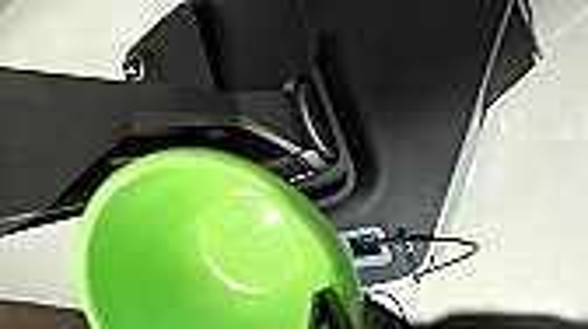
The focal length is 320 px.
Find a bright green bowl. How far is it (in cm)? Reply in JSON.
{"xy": [211, 250], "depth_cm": 17.5}
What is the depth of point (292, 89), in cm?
36.8
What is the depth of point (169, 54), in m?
0.595
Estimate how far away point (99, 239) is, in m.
0.151
